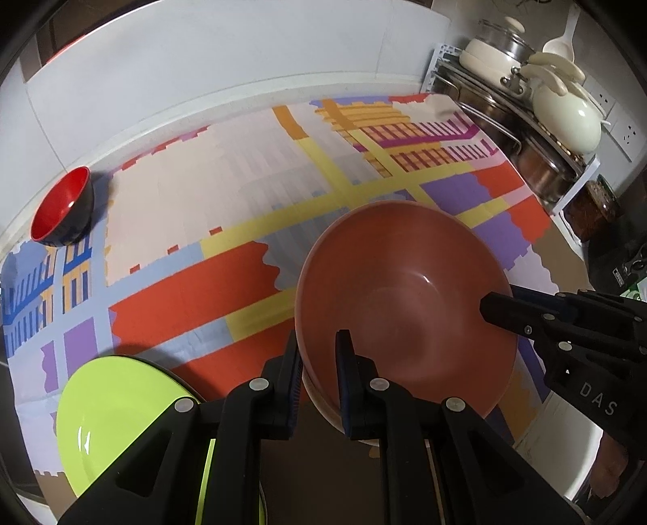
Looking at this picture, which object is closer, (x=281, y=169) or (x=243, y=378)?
(x=243, y=378)

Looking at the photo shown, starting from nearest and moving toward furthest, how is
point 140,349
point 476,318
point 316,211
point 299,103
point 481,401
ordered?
point 481,401
point 476,318
point 140,349
point 316,211
point 299,103

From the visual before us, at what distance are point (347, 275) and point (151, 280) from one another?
18.8cm

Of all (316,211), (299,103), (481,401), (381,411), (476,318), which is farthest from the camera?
(299,103)

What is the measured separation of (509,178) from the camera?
33.7cm

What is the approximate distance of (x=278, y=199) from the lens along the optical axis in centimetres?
25.3

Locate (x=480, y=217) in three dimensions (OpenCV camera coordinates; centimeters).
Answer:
(21.2, -7.6, 27.5)

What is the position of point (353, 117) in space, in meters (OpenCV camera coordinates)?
(0.054, -0.259, 0.347)

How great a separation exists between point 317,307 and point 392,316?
5.4 cm

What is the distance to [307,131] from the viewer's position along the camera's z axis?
31.5cm

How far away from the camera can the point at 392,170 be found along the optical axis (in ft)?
0.962

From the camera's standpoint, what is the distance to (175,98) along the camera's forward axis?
243 mm

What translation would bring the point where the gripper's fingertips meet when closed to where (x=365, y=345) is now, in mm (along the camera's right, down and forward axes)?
(26, 6, 6)

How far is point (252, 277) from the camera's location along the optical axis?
0.691 feet

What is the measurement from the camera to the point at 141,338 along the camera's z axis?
17.4 centimetres

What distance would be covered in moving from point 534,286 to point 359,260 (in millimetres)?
275

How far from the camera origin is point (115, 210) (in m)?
0.232

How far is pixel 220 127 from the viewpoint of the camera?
297 millimetres

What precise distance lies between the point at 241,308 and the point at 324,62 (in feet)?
1.333

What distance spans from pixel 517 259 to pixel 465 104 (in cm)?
30.1

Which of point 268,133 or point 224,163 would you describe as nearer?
point 224,163

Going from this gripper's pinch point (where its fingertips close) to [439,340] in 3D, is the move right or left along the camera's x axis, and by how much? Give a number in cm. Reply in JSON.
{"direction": "right", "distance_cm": 7.6}

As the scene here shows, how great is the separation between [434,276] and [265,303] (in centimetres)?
13.1

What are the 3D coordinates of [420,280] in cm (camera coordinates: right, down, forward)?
(6.4, 0.3, 15.1)

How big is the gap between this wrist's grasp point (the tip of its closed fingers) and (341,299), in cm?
2.5

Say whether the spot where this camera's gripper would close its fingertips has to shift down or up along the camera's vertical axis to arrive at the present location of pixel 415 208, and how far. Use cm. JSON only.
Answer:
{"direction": "up", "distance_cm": 7.3}

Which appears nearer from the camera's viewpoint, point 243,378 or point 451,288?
point 451,288
